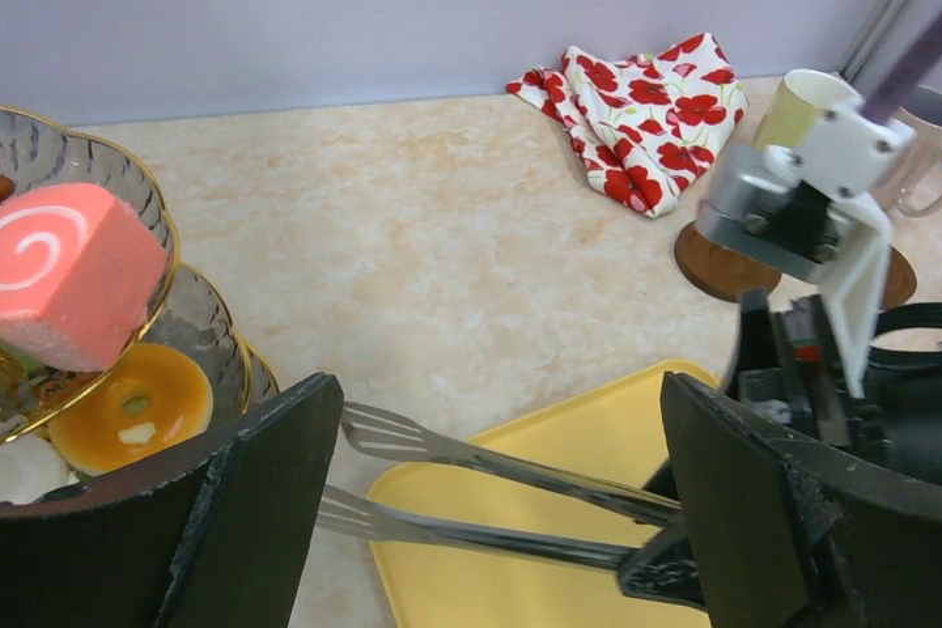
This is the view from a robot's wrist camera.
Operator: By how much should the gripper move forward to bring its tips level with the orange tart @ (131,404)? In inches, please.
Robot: The remaining forward travel before the fingers are even with the orange tart @ (131,404) is 2.4 inches.
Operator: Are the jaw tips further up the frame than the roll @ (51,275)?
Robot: No.
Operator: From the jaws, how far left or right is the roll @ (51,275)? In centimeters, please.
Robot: With respect to the gripper tips, the lateral displacement of the roll @ (51,275) is 14.1 centimeters to the left.
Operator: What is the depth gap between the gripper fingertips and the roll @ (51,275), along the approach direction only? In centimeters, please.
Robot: Along the tool axis, the roll @ (51,275) sits beyond the tool tip by 4.1 centimeters.
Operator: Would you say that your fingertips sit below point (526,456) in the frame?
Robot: No.
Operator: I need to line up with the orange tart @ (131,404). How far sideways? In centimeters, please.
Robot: The TCP must translate sideways to align with the orange tart @ (131,404), by 18.1 centimeters to the left.
